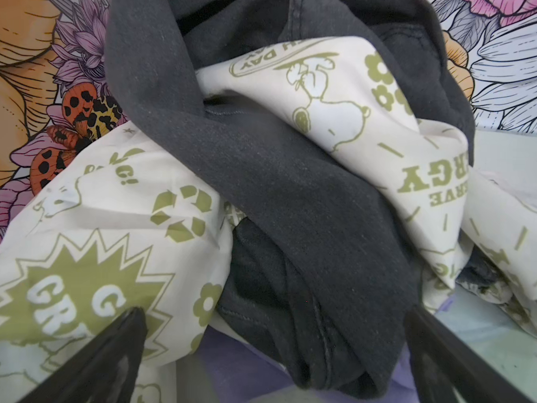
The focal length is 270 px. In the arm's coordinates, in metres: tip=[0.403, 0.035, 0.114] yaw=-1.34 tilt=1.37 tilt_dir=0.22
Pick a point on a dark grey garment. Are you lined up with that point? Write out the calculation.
Dark grey garment: pixel (321, 291)
Spot straight below the gripper: (273, 359)
Gap right in the picture ≈ 0.023 m
Gap up in the picture ≈ 0.023 m
Picture right, in the arm's axes = (cos(yaw), sin(yaw)) = (cos(-1.34), sin(-1.34)) = (0.229, -0.973)
Picture up, in the arm's axes = (-sin(yaw), cos(yaw)) = (0.973, 0.229)
Move = gap right × picture right + gap up × picture up = 0.023 × (0.229, -0.973) + 0.023 × (0.973, 0.229) = (0.028, -0.017) m
New position = tip + move = (0.403, 0.035) + (0.028, -0.017) = (0.431, 0.018) m
Distance to move = √(0.028² + (-0.017)²) = 0.033 m
Lined up (within 0.02 m)? 0.033 ≥ 0.02, so no
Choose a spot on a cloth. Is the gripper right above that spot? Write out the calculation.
Cloth: pixel (118, 240)
Spot straight below the gripper: (273, 359)
Gap right in the picture ≈ -0.062 m
Gap up in the picture ≈ 0.027 m
Picture right, in the arm's axes = (cos(yaw), sin(yaw)) = (cos(-1.34), sin(-1.34)) = (0.229, -0.973)
Picture up, in the arm's axes = (-sin(yaw), cos(yaw)) = (0.973, 0.229)
Move = gap right × picture right + gap up × picture up = -0.062 × (0.229, -0.973) + 0.027 × (0.973, 0.229) = (0.012, 0.067) m
New position = tip + move = (0.403, 0.035) + (0.012, 0.067) = (0.415, 0.102) m
Distance to move = √(0.012² + 0.067²) = 0.068 m
Lined up (within 0.02 m)? 0.068 ≥ 0.02, so no
